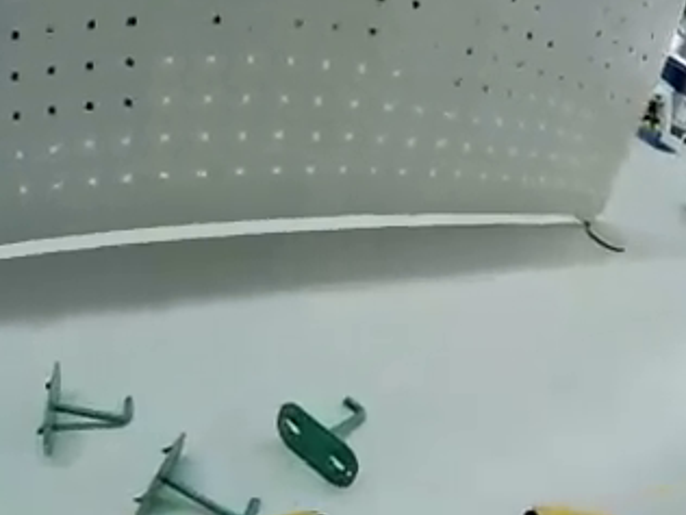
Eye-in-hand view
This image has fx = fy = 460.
point column 545, row 457 or the white perforated mounting plate at pixel column 257, row 7 farther away = The white perforated mounting plate at pixel column 257, row 7
shallower of point column 207, row 170 and point column 200, row 22 = Point column 200, row 22
the white table at pixel column 582, row 355 z-depth = 276 millimetres
camera depth of point column 548, row 135 = 379 millimetres
nearer of point column 181, row 74 and point column 682, row 118 = Point column 181, row 74
